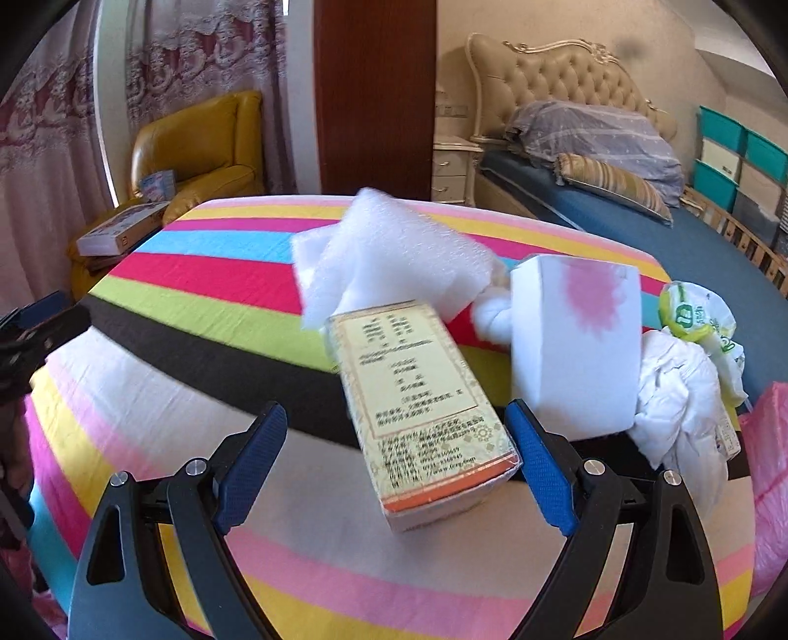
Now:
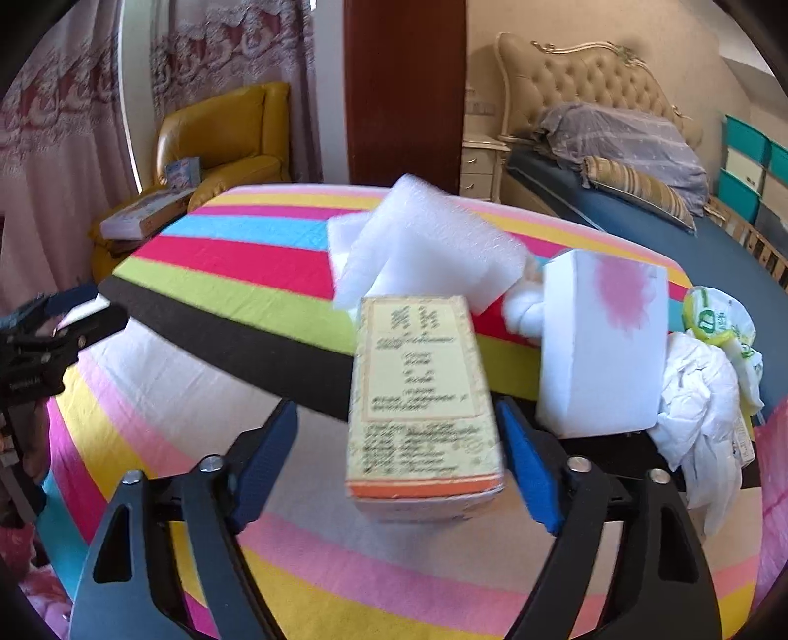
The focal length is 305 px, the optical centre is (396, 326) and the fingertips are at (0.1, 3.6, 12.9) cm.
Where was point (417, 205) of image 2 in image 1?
[380, 218]
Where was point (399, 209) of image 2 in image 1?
[362, 224]
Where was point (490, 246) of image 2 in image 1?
[455, 255]
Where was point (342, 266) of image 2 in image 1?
[308, 282]
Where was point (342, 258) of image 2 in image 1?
[308, 274]
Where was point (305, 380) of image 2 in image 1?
[278, 397]
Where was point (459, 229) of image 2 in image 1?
[423, 241]
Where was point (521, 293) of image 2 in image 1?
[489, 300]
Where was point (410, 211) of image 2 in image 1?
[372, 225]
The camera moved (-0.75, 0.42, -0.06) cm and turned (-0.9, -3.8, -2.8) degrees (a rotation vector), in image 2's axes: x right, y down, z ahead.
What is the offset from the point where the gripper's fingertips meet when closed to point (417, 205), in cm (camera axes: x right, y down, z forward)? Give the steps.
In image 1: (380, 218)
Lens distortion: too large to triangulate
Estimated depth ≈ 14.2 cm
Right of the camera ≈ 1.1 cm
Down from the camera ≈ -6.0 cm
From the fingertips = (right, down, depth) - fingertips = (1.1, -6.0, 14.2) - (0.1, 3.6, 12.9) = (1.0, -9.6, 1.3) cm
Would closing now pinch that exact spot? no
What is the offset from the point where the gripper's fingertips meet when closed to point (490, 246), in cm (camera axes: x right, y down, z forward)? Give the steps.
In image 1: (455, 255)
Lens distortion: too large to triangulate
Estimated depth ≈ 14.6 cm
Right of the camera ≈ 4.8 cm
Down from the camera ≈ -4.1 cm
From the fingertips = (right, down, depth) - fingertips = (4.8, -4.1, 14.6) - (0.1, 3.6, 12.9) = (4.7, -7.7, 1.7) cm
Would closing now pinch that exact spot? no
